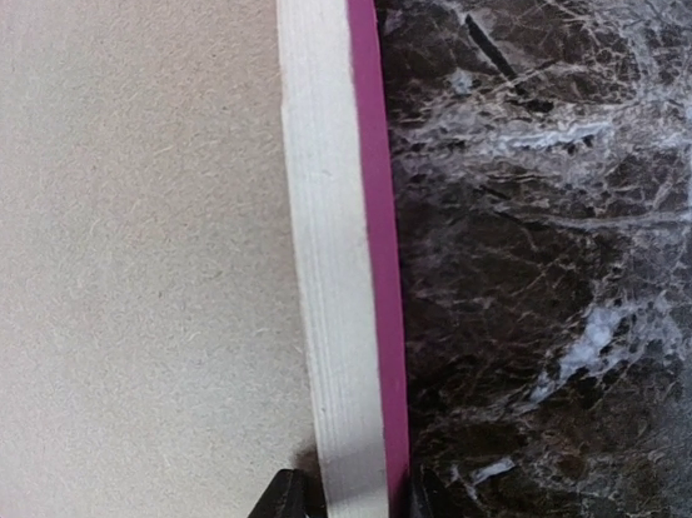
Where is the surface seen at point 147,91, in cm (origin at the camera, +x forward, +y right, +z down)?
(9.6, -5.1, -4.3)

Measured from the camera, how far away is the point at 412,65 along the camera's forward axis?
0.272ft

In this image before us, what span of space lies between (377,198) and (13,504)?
0.921 ft

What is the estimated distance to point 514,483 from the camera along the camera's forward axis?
86 millimetres

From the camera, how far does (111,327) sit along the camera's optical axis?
0.112 metres

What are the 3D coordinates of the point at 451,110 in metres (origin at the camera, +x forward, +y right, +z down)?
(0.082, 0.021, -0.030)

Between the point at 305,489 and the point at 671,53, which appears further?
the point at 305,489

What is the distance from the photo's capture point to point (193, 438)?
0.358 feet

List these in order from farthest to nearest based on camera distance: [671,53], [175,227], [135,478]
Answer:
[135,478], [175,227], [671,53]

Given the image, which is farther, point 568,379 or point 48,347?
point 48,347

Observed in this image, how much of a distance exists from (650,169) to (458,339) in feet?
0.176

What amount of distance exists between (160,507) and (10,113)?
15.2cm

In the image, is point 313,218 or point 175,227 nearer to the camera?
point 313,218

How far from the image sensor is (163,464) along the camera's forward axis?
11.6 centimetres

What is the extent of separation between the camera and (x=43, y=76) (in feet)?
0.364

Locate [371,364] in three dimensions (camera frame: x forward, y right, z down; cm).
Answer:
(7.6, 0.4, 1.9)

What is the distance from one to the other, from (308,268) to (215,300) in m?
0.034

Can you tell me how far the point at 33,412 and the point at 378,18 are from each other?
0.621ft

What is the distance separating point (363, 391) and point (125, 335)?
2.95 inches

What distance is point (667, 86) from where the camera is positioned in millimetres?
65

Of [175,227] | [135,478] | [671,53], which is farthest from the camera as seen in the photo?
[135,478]

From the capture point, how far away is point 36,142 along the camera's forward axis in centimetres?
11.4

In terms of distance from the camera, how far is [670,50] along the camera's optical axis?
0.207 ft
